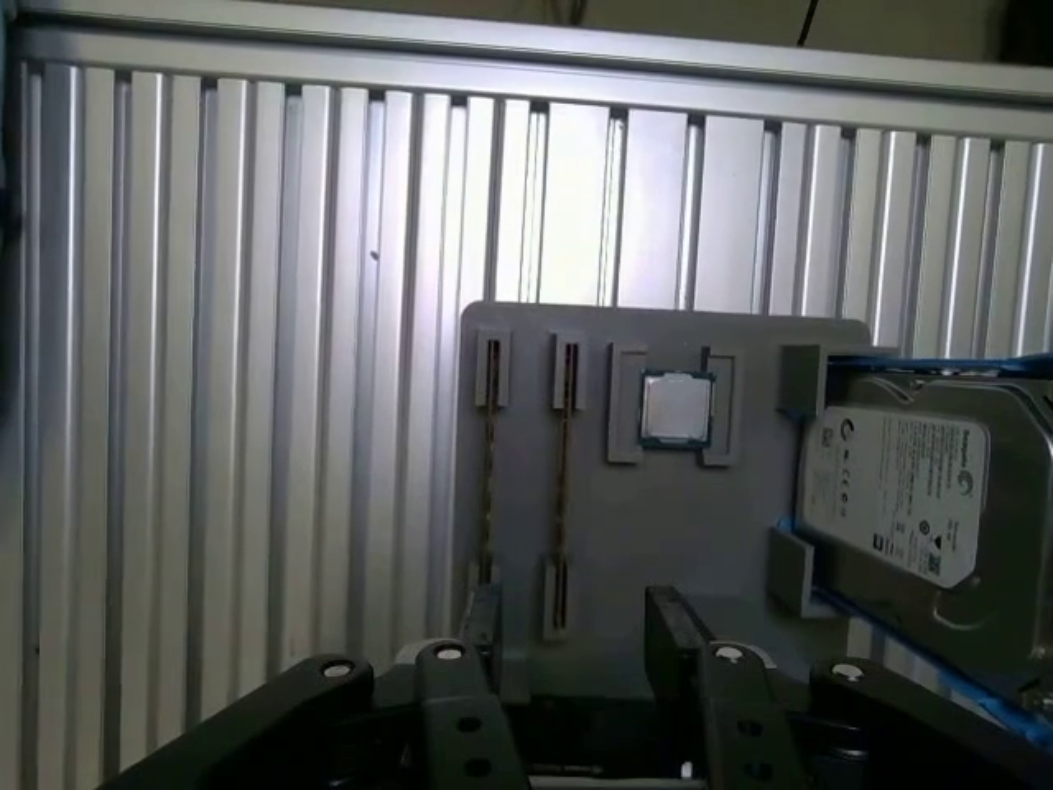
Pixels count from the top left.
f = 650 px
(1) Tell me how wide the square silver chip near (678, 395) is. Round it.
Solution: 3 cm
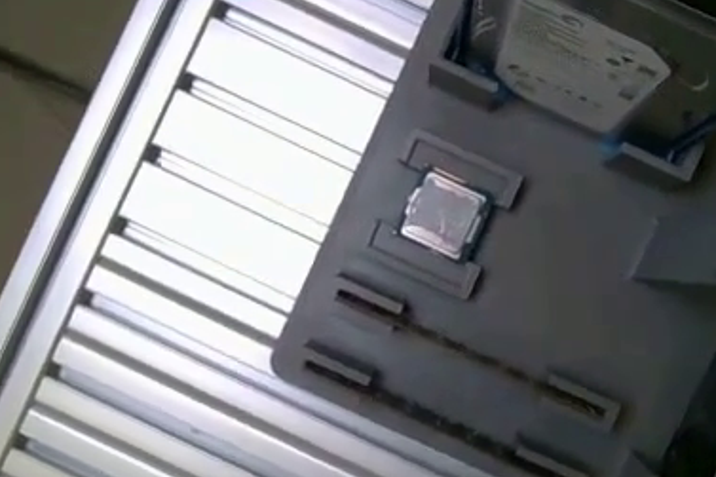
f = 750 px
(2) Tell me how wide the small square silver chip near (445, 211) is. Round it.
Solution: 4 cm
